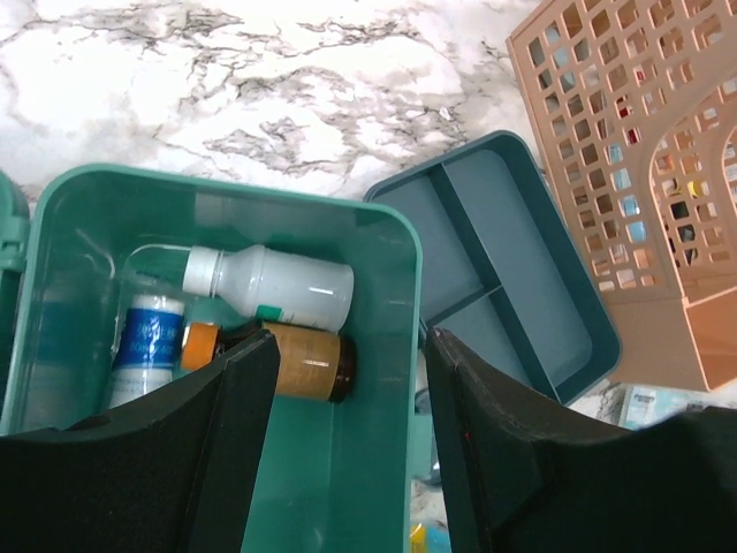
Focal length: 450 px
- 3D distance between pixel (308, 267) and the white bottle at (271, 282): 2.4 centimetres.
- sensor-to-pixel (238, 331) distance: 26.8 centimetres.
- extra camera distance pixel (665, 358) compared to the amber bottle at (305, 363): 6.8 centimetres.
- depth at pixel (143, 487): 6.1 centimetres.
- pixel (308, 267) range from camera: 27.6 centimetres.
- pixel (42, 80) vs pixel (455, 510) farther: Pixel (42, 80).
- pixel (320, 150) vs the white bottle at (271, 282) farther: Pixel (320, 150).
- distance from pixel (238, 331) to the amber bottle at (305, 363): 4.4 centimetres.
